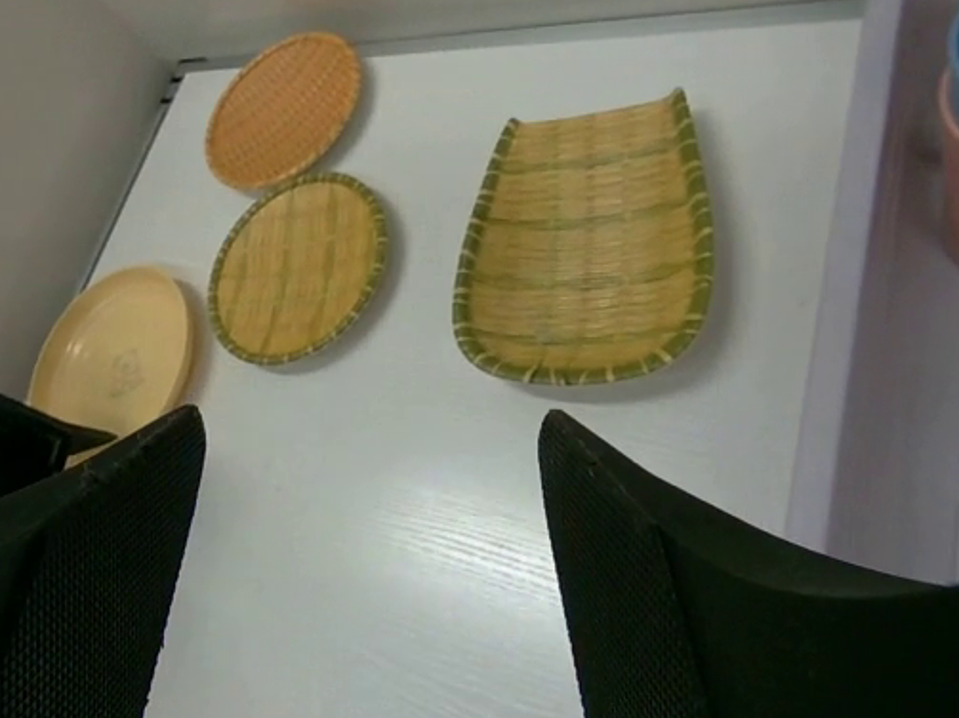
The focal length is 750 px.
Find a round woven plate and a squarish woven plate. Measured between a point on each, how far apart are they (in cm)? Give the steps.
Round woven plate: pixel (298, 267), depth ≈ 63.6 cm
Squarish woven plate: pixel (582, 286), depth ≈ 50.3 cm
Offset across the image ≈ 21.0 cm
Depth offset = 63.6 − 50.3 = 13.3 cm
Distance = √(offset across the image² + depth offset²) = √(21.0² + 13.3²) = 24.9 cm
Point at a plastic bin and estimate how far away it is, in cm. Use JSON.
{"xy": [891, 477], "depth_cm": 37.7}
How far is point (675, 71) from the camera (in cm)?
54.1
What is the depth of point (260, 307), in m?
0.635
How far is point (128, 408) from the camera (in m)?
0.676
